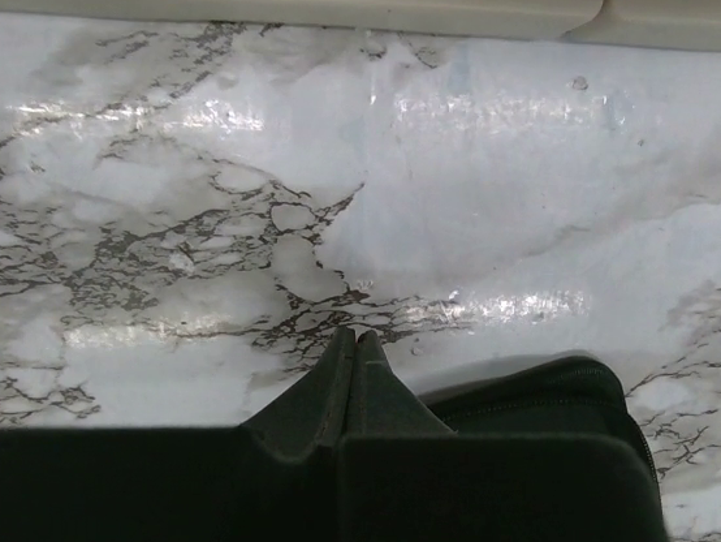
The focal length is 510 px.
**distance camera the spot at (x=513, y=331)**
6.7 in or so.

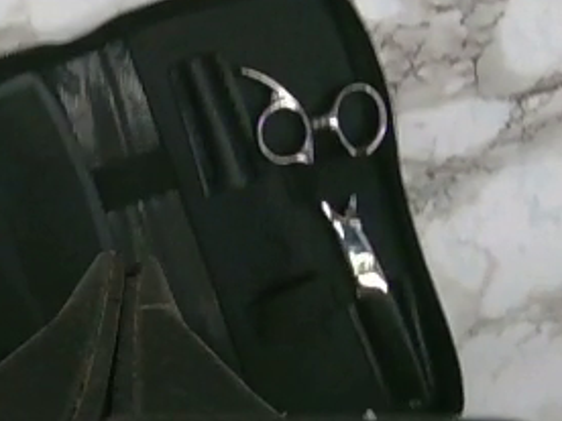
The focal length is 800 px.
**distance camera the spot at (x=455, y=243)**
14.9 in or so.

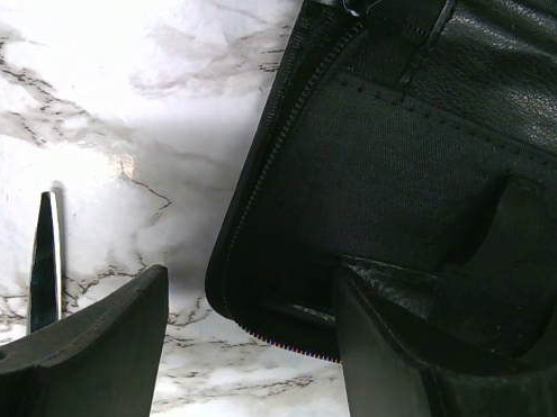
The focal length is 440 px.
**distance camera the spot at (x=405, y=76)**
5.1 in or so.

